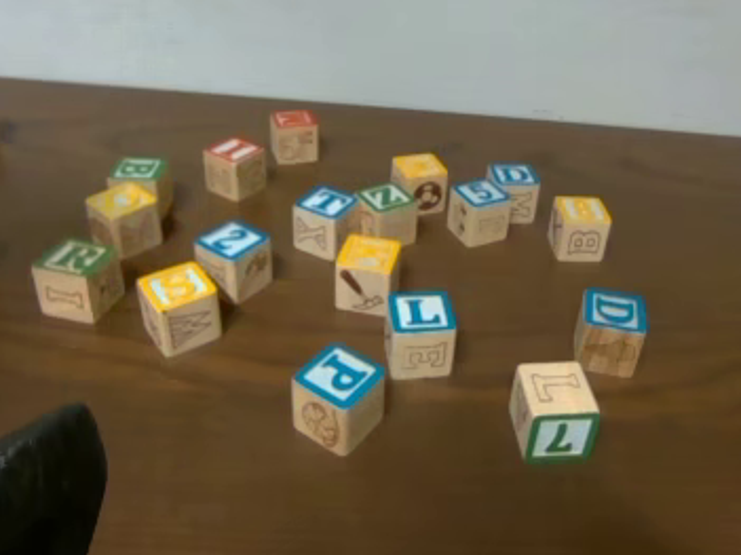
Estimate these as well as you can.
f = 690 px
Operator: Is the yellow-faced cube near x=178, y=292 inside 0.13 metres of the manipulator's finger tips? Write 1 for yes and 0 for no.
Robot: 0
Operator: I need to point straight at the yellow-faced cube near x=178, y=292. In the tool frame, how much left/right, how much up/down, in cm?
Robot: Left by 12.8 centimetres; down by 9.9 centimetres
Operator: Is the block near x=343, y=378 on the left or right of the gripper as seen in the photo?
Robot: Left
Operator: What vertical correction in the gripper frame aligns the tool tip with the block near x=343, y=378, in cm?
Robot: Down by 10.9 centimetres
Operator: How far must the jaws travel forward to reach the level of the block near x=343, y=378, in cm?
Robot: 16.0 centimetres
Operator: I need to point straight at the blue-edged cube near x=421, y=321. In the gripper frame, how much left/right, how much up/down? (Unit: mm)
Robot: Left by 11 millimetres; down by 108 millimetres
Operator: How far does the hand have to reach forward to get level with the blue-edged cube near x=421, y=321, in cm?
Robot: 20.2 centimetres
